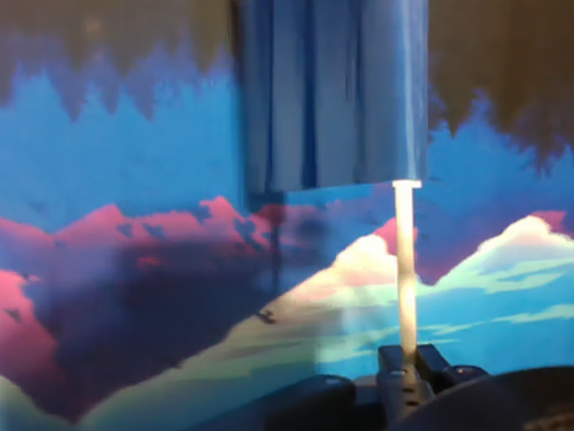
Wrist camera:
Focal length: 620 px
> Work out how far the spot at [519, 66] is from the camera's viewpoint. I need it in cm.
51.3 centimetres
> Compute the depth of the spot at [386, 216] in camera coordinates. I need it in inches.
19.5 inches
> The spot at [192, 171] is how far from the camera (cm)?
44.6 centimetres
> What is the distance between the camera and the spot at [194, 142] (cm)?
44.4 centimetres
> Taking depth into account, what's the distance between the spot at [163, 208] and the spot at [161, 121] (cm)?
6.1 centimetres
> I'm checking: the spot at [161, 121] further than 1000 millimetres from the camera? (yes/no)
no
